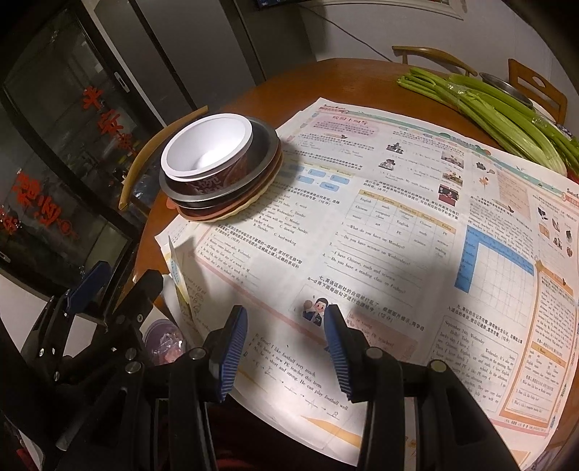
### is the spot at pixel (x=193, y=299) further away than 13 cm from cam
(Y/N)
Y.

### is the spot at pixel (x=425, y=299) further away than 23 cm from cam
(Y/N)
N.

### is the spot at pixel (x=468, y=246) further away than 40 cm from cam
(Y/N)
N.

### is the spot at pixel (x=137, y=373) further away than 2 cm from cam
(Y/N)
Y.

### is the spot at pixel (x=464, y=271) further away than 31 cm from cam
(Y/N)
N.

### is the spot at pixel (x=341, y=288) further away than 10 cm from cam
(Y/N)
Y.

### What's the depth to the spot at pixel (x=216, y=256)?
Approx. 23.7 cm.

### Can you measure the spot at pixel (x=425, y=299) to the spot at pixel (x=216, y=256)?
Approx. 21.2 cm.

